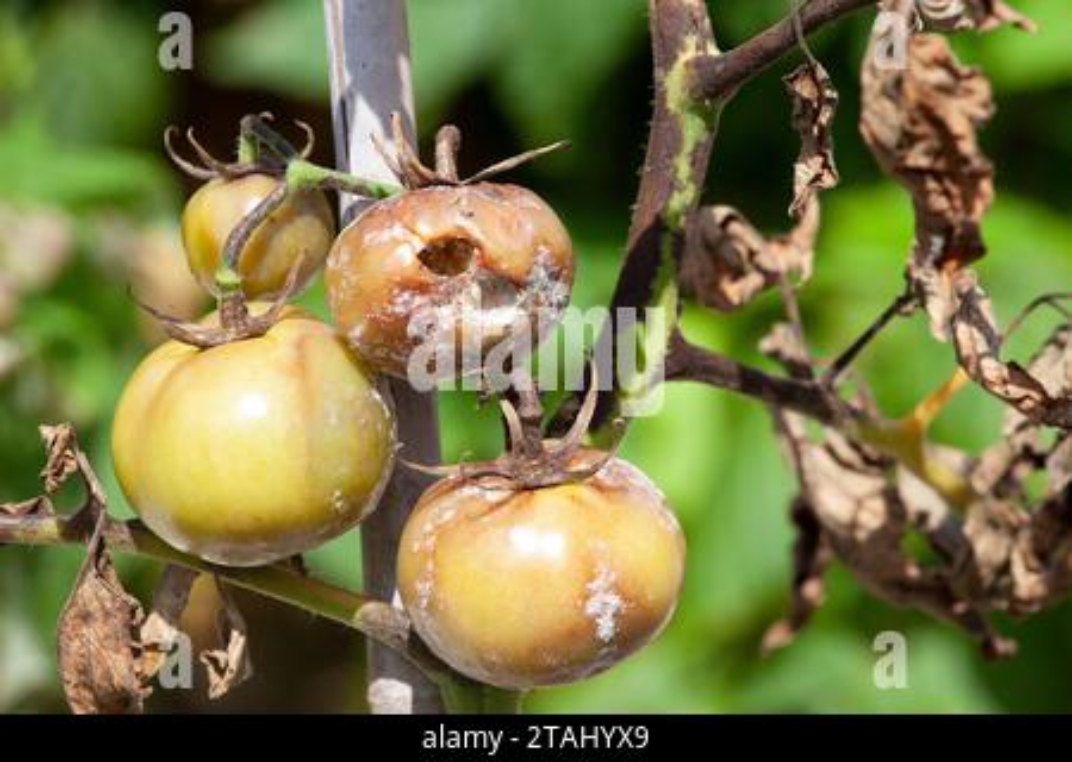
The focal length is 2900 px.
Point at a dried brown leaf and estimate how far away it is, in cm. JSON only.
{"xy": [932, 148], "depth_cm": 72.0}
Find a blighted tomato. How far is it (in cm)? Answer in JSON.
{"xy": [541, 575], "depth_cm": 59.1}
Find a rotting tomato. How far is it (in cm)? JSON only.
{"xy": [253, 441], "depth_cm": 59.5}
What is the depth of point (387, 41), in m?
0.645
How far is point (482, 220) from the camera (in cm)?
60.0
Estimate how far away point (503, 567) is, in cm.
59.3
